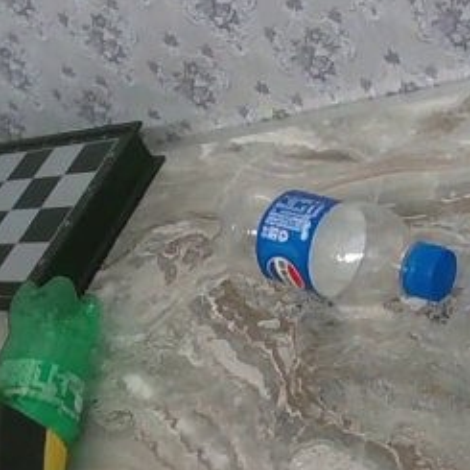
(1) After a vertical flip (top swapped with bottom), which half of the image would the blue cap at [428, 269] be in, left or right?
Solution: Right.
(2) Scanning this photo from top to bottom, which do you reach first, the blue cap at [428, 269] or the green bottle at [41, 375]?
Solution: The blue cap.
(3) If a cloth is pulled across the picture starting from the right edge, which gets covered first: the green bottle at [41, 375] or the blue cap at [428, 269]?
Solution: The blue cap.
